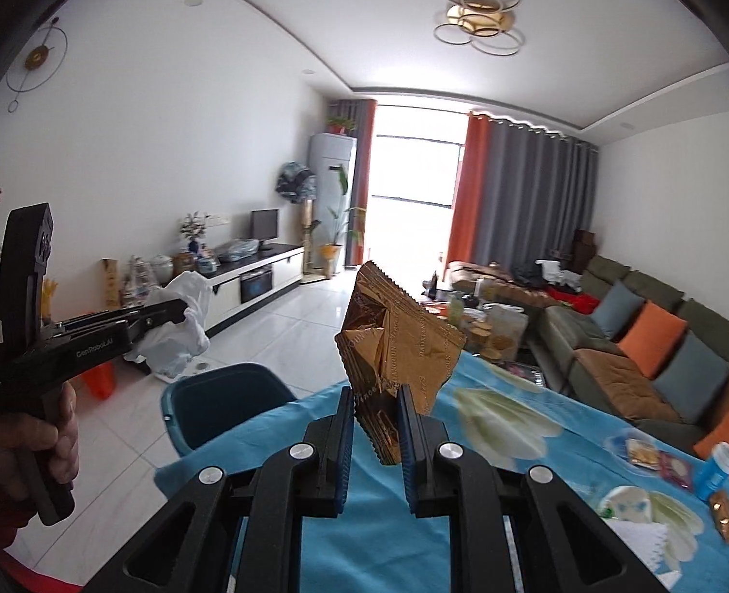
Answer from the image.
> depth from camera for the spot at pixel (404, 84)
Roughly 294.7cm.
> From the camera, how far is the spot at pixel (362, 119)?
Roughly 362.0cm.
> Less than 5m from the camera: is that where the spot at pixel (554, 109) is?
Yes.
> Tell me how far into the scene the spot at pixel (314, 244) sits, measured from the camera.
Roughly 368.8cm.
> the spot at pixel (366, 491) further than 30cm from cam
No.
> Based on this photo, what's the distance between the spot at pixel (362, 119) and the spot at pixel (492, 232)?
Roughly 236.0cm.
